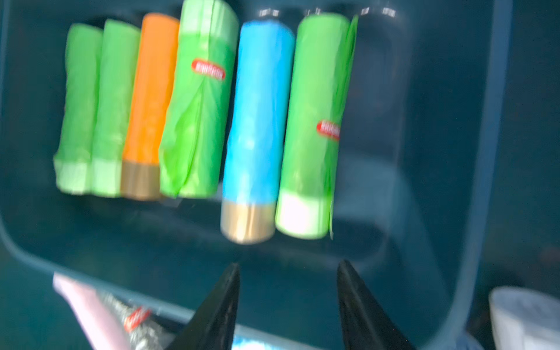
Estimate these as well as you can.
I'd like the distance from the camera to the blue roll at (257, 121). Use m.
About 0.138 meters.
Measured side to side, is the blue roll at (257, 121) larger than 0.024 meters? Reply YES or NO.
YES
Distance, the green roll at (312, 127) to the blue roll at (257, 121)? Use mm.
38 millimeters or so.
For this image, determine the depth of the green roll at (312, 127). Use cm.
13.1 centimeters, roughly.
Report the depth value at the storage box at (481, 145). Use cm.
I'd estimate 9.2 centimeters.
